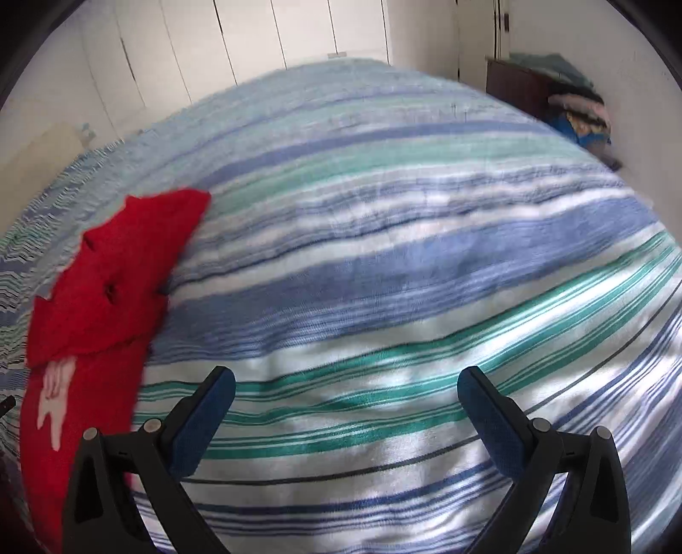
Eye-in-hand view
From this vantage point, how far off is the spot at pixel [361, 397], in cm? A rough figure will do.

13 centimetres

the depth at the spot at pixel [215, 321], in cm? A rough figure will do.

17 centimetres

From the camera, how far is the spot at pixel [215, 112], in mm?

615 millimetres

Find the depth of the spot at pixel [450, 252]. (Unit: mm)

168 millimetres

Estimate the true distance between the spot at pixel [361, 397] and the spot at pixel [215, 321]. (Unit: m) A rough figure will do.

0.11 metres

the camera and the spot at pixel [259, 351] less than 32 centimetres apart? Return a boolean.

True

